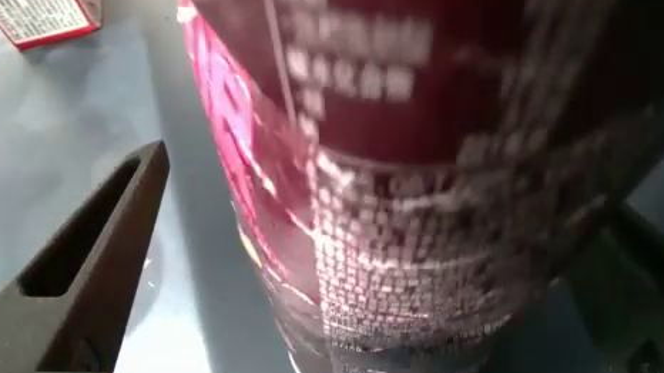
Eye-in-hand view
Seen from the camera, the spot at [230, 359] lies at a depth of 18 centimetres.
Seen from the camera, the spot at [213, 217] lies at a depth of 21 centimetres.
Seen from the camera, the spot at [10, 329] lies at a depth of 7 centimetres.
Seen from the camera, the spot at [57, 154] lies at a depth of 23 centimetres.
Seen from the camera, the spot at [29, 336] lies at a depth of 7 centimetres.
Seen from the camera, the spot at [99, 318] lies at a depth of 8 centimetres.
